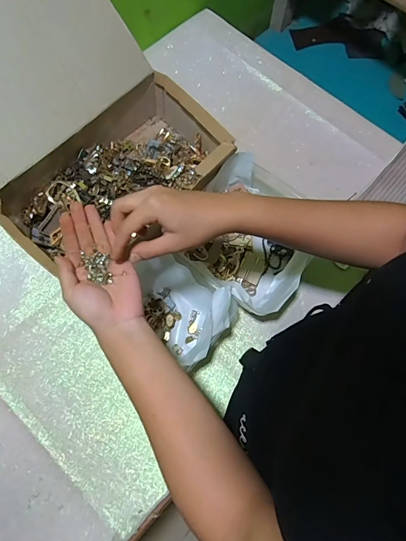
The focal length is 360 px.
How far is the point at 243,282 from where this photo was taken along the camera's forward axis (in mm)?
570

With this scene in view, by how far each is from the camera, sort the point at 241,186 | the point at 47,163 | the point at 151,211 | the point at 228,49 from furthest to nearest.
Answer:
1. the point at 228,49
2. the point at 241,186
3. the point at 47,163
4. the point at 151,211

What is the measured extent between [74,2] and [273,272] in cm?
50.0

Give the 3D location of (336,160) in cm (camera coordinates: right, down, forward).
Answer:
(24.1, -20.4, 64.8)

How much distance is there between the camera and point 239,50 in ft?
2.31

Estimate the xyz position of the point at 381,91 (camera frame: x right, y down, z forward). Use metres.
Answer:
(0.440, -0.450, 0.876)

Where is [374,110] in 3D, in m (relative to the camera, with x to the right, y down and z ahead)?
(0.418, -0.398, 0.869)

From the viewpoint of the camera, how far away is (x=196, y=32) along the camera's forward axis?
720 millimetres

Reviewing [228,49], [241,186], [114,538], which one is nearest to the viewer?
[114,538]

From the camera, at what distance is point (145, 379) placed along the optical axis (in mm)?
345

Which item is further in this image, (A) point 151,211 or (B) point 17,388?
(B) point 17,388

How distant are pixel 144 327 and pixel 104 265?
8.3 cm

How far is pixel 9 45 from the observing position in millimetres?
472

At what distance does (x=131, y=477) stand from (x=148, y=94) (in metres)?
0.61

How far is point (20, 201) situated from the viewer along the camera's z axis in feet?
1.87

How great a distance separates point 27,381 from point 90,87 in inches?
17.86

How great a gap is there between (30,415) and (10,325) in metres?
0.14

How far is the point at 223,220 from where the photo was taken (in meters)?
0.35

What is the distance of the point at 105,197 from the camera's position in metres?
0.57

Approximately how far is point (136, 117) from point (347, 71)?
23.55 inches

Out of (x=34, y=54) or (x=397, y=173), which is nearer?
(x=34, y=54)

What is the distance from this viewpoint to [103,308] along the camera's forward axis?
35.3cm

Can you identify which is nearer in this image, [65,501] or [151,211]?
[151,211]
